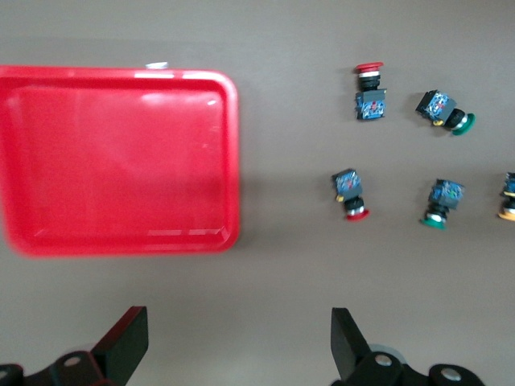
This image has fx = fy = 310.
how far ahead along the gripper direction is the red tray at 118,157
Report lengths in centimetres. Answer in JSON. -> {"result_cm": 30.0}
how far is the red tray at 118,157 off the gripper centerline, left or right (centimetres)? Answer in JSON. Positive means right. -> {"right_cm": -19.7}
